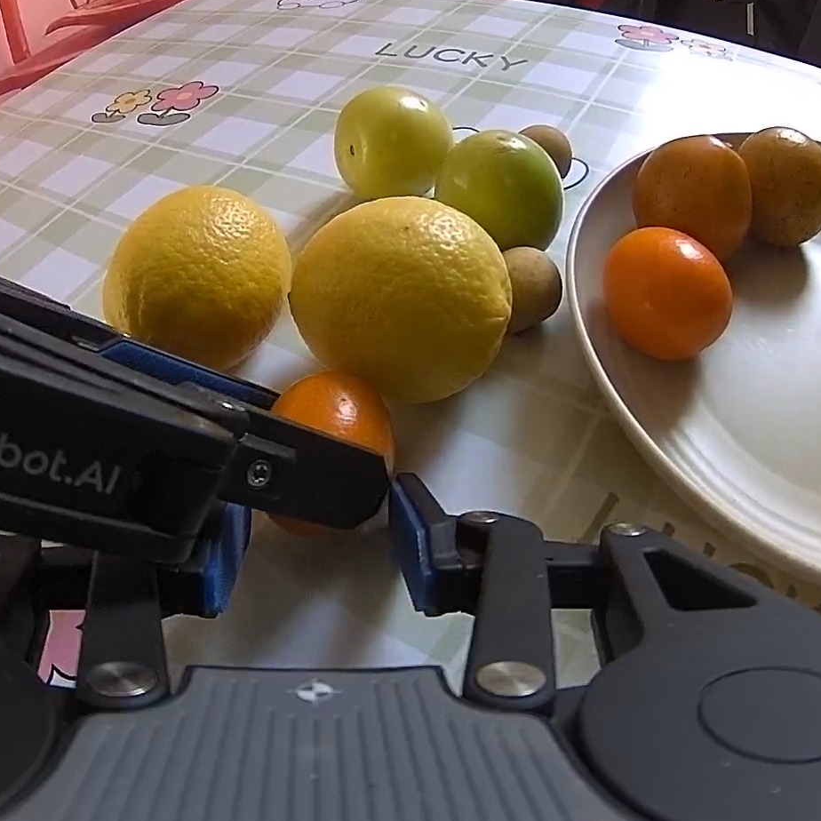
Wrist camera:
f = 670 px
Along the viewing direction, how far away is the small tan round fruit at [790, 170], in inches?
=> Somewhere near 6.9 in.
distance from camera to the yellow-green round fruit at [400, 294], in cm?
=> 15.9 cm, roughly.
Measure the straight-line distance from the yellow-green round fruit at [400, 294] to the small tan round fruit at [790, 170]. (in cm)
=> They're about 14.6 cm apart.
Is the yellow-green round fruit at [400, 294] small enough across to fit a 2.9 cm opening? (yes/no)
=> No
